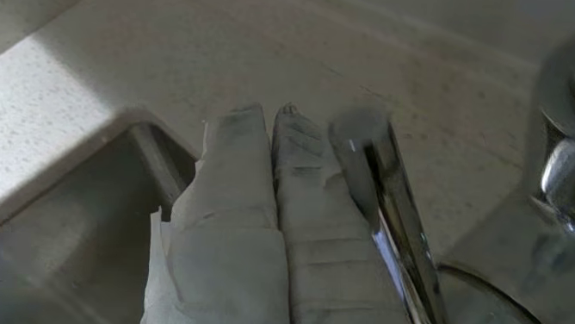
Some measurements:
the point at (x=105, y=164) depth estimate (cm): 37.2
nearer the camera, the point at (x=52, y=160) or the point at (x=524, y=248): point at (x=524, y=248)
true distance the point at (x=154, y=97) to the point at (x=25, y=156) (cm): 9.7
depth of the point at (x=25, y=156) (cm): 36.0
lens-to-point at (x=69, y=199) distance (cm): 36.5
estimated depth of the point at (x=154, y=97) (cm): 37.7
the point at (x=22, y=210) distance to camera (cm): 35.0
